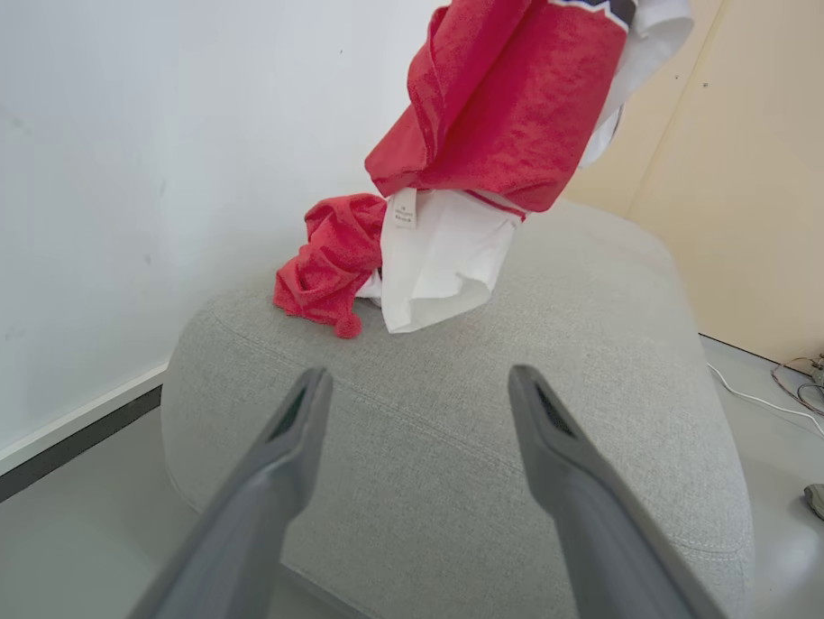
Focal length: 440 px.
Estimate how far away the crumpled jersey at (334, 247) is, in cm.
38.3
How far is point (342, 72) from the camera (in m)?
0.815
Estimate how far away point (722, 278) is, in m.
1.429
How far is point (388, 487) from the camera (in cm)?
35.4
